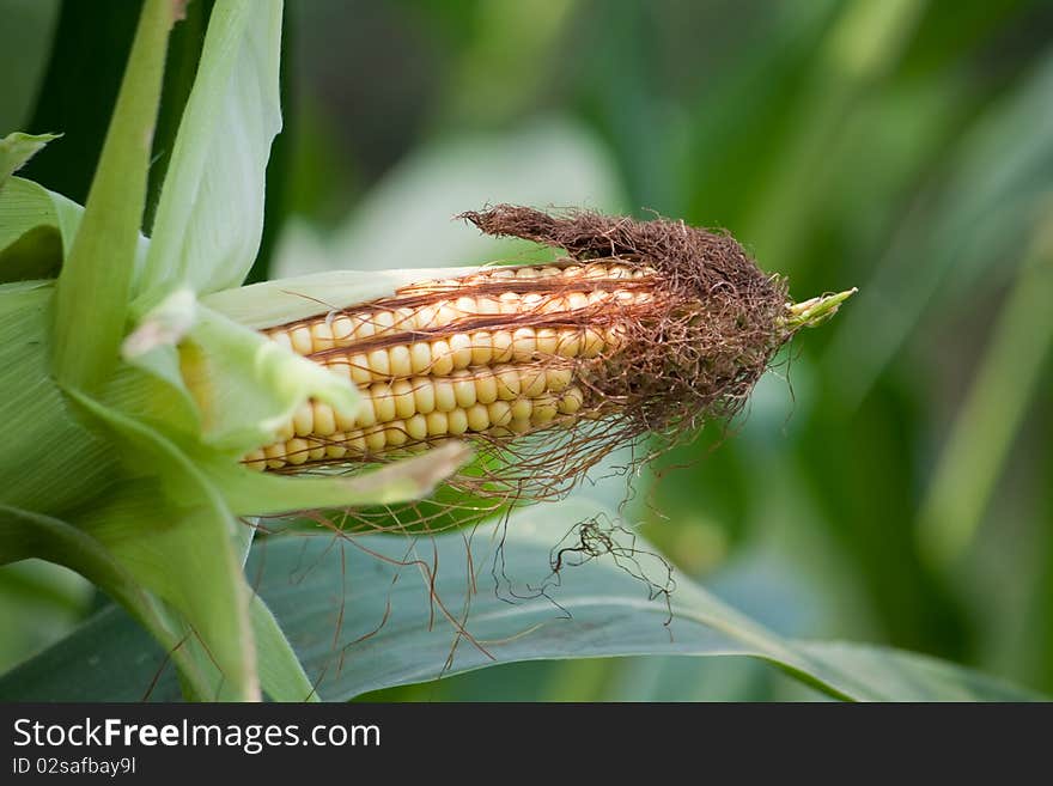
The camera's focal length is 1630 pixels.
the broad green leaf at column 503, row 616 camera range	417 mm.
